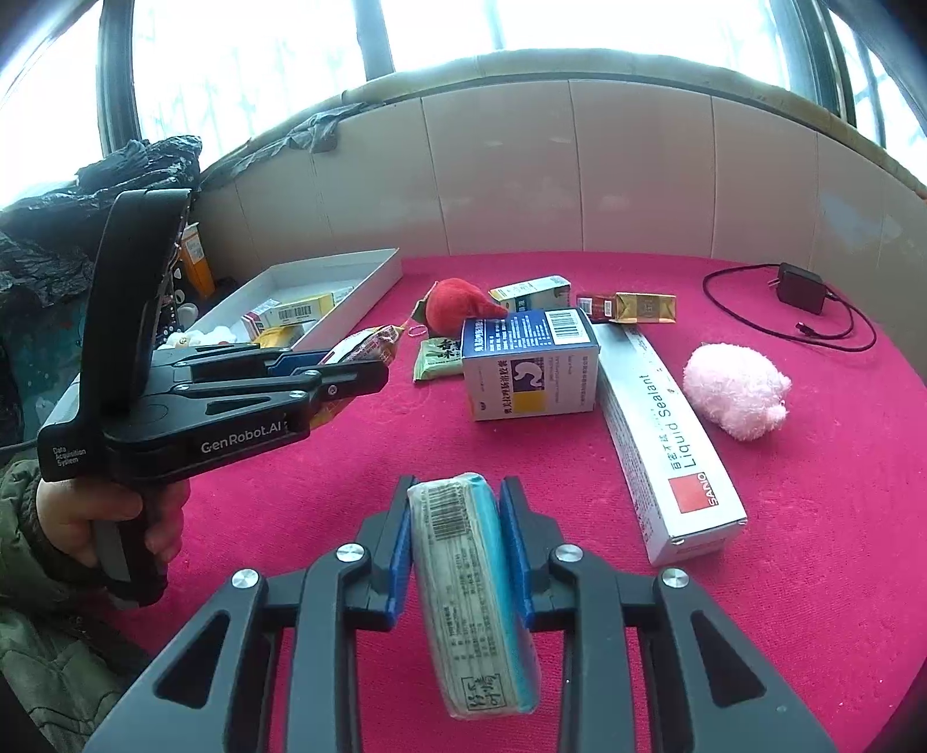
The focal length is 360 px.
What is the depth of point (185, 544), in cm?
17.9
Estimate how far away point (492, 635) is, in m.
0.075
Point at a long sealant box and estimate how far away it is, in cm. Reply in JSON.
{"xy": [683, 495], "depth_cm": 13.1}
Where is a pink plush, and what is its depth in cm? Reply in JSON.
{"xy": [732, 385], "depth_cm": 16.4}
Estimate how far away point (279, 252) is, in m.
0.576
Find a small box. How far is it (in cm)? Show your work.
Position in the image: (526, 362)
Endpoints: (463, 368), (597, 357)
Apparent size = √((597 - 463)² + (368 - 357)²) = 134 px
Actual size ≈ 7.9 cm
Distance from the camera = focal length × actual size / apparent size = 360 × 7.9 / 134 = 21.2 cm
